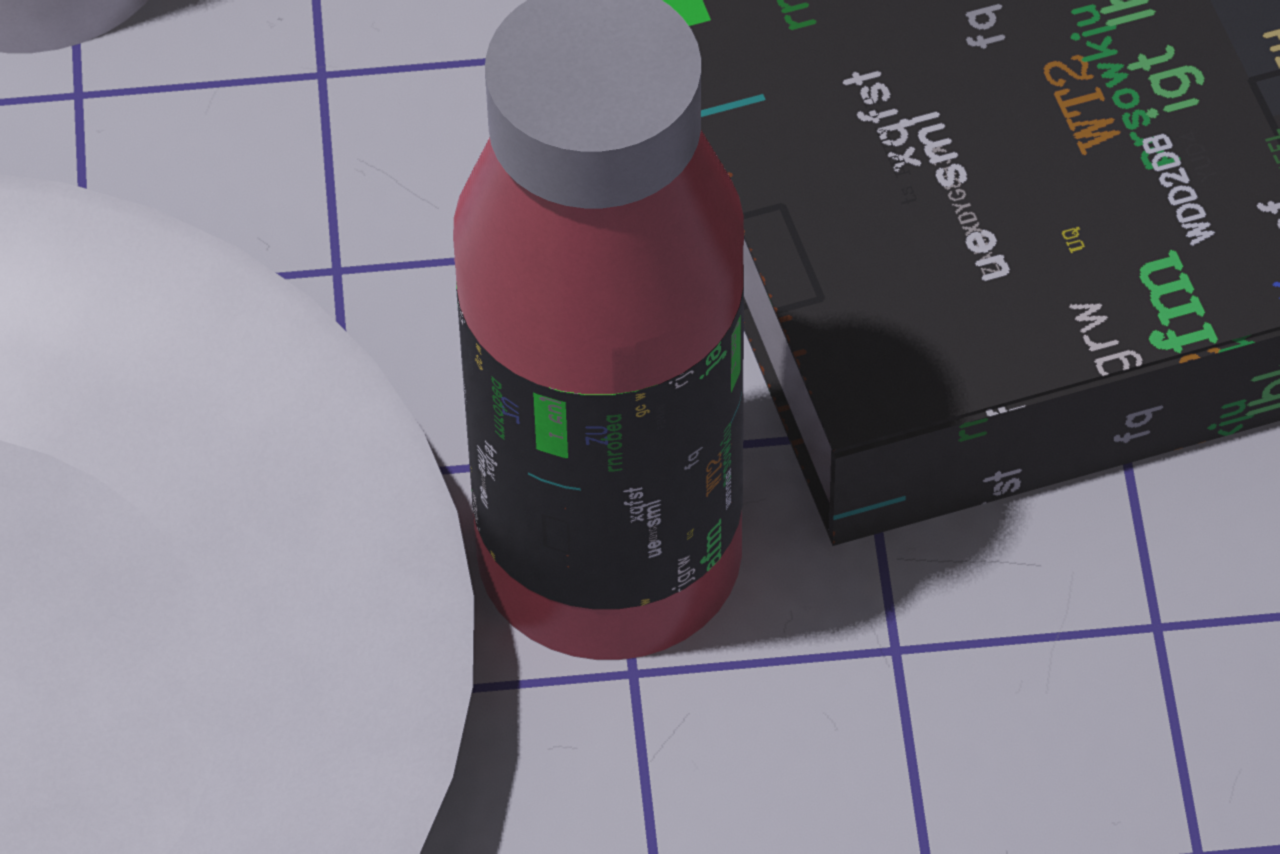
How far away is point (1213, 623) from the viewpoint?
2.592 ft

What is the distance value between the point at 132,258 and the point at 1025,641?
15.6 centimetres

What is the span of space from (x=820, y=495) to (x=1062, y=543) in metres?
0.04

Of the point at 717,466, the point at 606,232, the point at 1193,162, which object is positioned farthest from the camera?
the point at 1193,162

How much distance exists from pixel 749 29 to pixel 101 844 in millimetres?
173

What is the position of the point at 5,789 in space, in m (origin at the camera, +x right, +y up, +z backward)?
(-0.097, -0.056, -0.771)

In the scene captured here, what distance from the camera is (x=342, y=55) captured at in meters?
0.86

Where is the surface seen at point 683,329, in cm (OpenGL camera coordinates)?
(0.6, 1.4, -72.1)

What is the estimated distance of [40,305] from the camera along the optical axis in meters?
0.81

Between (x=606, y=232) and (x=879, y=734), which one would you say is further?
(x=879, y=734)

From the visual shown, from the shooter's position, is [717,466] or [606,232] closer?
[606,232]

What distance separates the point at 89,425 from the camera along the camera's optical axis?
0.81 metres

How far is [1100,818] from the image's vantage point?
0.77 meters

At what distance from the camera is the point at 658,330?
0.72m

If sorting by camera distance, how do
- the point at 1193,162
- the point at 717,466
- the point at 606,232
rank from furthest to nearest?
the point at 1193,162, the point at 717,466, the point at 606,232

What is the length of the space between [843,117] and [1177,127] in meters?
0.05

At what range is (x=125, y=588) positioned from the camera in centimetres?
79.2

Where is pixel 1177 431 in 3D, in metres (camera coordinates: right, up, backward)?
(0.086, -0.001, -0.804)

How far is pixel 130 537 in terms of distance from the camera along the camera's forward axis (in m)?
0.80

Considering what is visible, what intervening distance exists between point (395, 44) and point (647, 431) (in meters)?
0.14

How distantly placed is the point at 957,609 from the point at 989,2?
0.10 metres

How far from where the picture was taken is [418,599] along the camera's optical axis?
2.534 ft

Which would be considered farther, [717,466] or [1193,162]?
[1193,162]
